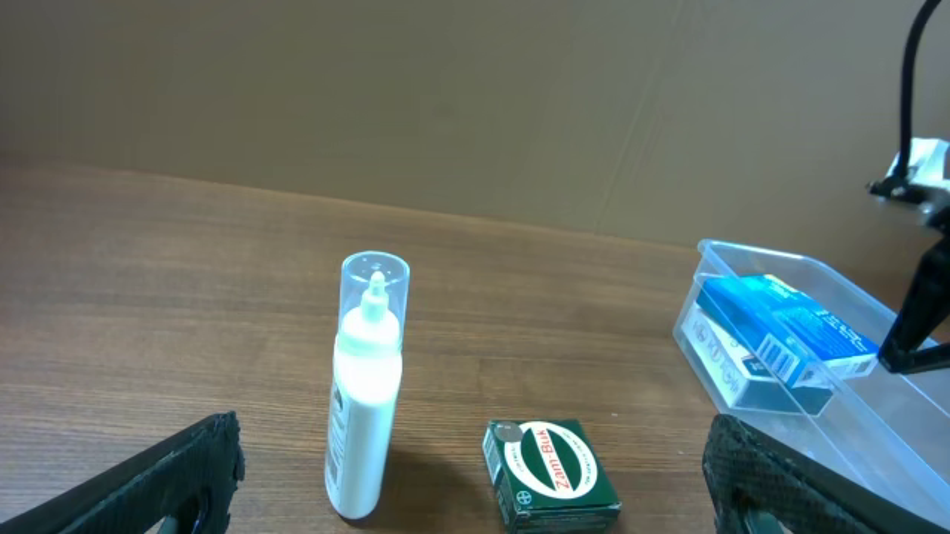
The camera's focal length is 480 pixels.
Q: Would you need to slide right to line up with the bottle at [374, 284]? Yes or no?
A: no
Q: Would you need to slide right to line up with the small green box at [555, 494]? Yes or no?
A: yes
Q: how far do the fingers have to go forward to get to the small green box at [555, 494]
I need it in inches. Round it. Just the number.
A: 4
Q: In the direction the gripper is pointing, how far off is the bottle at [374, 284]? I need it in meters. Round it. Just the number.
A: 0.10
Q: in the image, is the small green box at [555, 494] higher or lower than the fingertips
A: lower
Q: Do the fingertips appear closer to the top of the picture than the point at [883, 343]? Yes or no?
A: no
